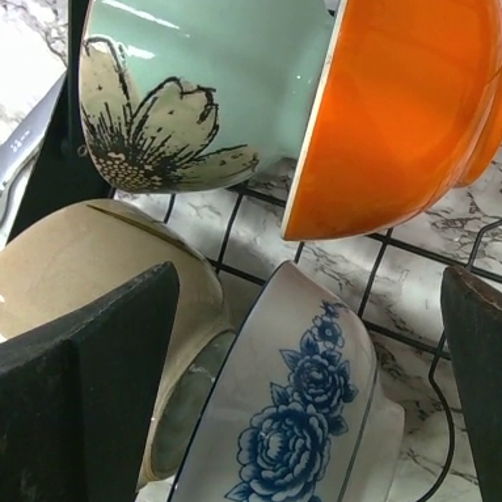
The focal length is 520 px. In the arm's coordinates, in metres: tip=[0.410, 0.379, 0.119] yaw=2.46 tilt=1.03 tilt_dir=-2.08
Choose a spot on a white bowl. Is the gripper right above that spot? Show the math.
White bowl: pixel (299, 433)
Going straight down, the gripper lands at: (370, 280)
Offset right in the image ≈ 0.001 m
Offset up in the image ≈ -0.041 m
Image right, in the arm's axes = (cos(yaw), sin(yaw)) = (cos(2.46), sin(2.46)) = (-0.777, 0.630)
Image up, in the arm's axes = (-sin(yaw), cos(yaw)) = (-0.630, -0.777)
Move = offset right × image right + offset up × image up = 0.001 × (-0.777, 0.630) + (-0.041) × (-0.630, -0.777) = (0.025, 0.032) m
Target = tip + move = (0.410, 0.379) + (0.025, 0.032) = (0.435, 0.411) m
Distance to move = √(0.025² + 0.032²) = 0.041 m
Lined up (within 0.02 m)? 0.041 ≥ 0.02, so no
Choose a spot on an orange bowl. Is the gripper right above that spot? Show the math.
Orange bowl: pixel (421, 79)
Going straight down, the gripper lands at: (370, 280)
Offset right in the image ≈ 0.038 m
Offset up in the image ≈ 0.047 m
Image right, in the arm's axes = (cos(yaw), sin(yaw)) = (cos(2.46), sin(2.46)) = (-0.777, 0.630)
Image up, in the arm's axes = (-sin(yaw), cos(yaw)) = (-0.630, -0.777)
Move = offset right × image right + offset up × image up = 0.038 × (-0.777, 0.630) + 0.047 × (-0.630, -0.777) = (-0.059, -0.013) m
Target = tip + move = (0.410, 0.379) + (-0.059, -0.013) = (0.351, 0.366) m
Distance to move = √((-0.059)² + (-0.013)²) = 0.060 m
Lined up (within 0.02 m)? 0.060 ≥ 0.02, so no
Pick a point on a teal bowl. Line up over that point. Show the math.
Teal bowl: pixel (209, 25)
Going straight down, the gripper lands at: (370, 280)
Offset right in the image ≈ -0.023 m
Offset up in the image ≈ 0.074 m
Image right, in the arm's axes = (cos(yaw), sin(yaw)) = (cos(2.46), sin(2.46)) = (-0.777, 0.630)
Image up, in the arm's axes = (-sin(yaw), cos(yaw)) = (-0.630, -0.777)
Move = offset right × image right + offset up × image up = -0.023 × (-0.777, 0.630) + 0.074 × (-0.630, -0.777) = (-0.029, -0.072) m
Target = tip + move = (0.410, 0.379) + (-0.029, -0.072) = (0.381, 0.307) m
Distance to move = √((-0.029)² + (-0.072)²) = 0.078 m
Already lined up (within 0.02 m)? 0.078 ≥ 0.02, so no
